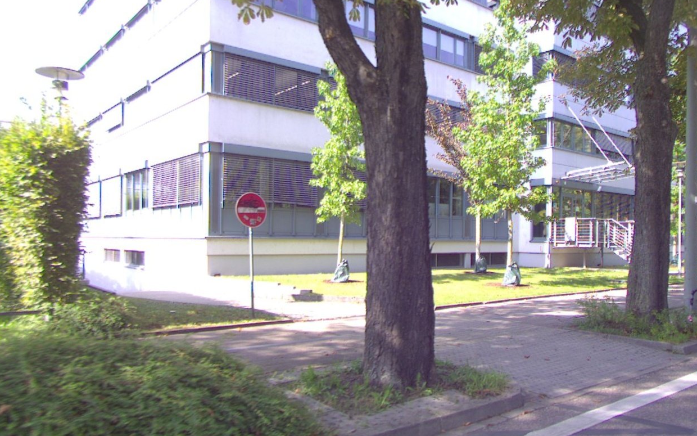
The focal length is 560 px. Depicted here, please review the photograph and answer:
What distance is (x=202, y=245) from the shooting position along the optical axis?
17.4 meters

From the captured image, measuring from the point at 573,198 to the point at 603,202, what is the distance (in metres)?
2.86

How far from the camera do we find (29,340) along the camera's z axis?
7.19 meters

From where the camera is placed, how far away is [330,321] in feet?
31.7

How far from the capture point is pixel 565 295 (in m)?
14.2

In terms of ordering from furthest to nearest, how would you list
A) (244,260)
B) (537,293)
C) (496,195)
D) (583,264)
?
(583,264) → (244,260) → (496,195) → (537,293)

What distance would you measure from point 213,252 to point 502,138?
30.2 feet

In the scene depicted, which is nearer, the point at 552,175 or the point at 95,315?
the point at 95,315

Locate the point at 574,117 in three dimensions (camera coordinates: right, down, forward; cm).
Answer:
(1099, -466, 2703)

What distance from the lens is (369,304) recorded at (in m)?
5.61

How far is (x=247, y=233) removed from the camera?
18.2 metres

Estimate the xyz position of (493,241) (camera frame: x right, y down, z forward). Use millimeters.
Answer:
(6780, 1068, 25872)

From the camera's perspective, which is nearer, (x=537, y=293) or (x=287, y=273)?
(x=537, y=293)

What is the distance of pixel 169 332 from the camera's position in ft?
27.1

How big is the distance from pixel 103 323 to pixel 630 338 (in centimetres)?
791

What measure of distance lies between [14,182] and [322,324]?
501cm

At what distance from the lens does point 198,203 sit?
58.1ft

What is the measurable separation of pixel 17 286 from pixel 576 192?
25.1 meters

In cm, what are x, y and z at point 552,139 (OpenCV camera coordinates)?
(962, -356, 2620)

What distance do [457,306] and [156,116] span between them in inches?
556

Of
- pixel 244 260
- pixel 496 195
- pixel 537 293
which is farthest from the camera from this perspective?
pixel 244 260

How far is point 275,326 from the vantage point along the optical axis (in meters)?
8.96
